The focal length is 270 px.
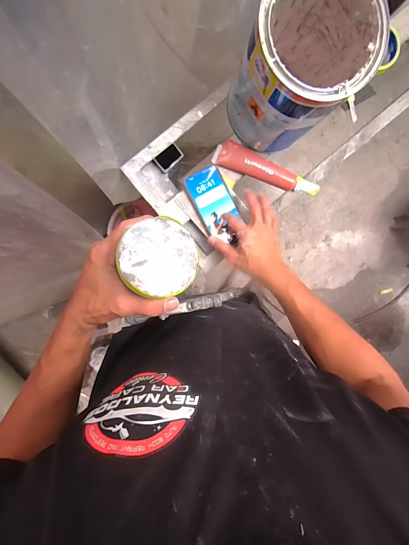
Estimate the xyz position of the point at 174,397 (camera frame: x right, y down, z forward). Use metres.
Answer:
(-0.023, 0.096, 0.205)

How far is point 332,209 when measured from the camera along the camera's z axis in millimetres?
1388

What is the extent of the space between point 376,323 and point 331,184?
0.765 metres

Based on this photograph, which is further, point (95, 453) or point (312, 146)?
point (312, 146)

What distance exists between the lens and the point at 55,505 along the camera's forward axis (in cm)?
14.1

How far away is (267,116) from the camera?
15.93 inches

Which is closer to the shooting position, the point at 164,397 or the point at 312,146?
the point at 164,397

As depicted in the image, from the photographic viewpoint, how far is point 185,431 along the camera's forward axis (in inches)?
7.02

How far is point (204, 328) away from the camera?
0.314 m

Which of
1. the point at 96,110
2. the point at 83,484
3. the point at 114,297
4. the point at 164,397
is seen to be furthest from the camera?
the point at 96,110

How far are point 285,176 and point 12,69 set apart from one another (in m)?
0.447

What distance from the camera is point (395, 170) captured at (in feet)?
4.620

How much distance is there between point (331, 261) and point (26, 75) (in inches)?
57.57

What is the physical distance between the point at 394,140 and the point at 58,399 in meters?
1.794

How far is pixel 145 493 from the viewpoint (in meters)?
0.143

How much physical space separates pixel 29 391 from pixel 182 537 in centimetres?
24.6

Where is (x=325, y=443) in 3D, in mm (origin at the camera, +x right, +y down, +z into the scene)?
(81, 115, 178)

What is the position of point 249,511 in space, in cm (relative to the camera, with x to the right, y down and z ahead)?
(2.4, 12.9, 14.3)

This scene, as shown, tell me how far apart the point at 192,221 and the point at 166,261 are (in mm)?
304

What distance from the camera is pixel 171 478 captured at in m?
0.151

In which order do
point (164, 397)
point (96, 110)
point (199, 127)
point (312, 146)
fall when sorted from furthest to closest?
point (312, 146) → point (199, 127) → point (96, 110) → point (164, 397)

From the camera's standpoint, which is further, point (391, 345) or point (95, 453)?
point (391, 345)

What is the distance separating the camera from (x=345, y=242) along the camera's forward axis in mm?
1409
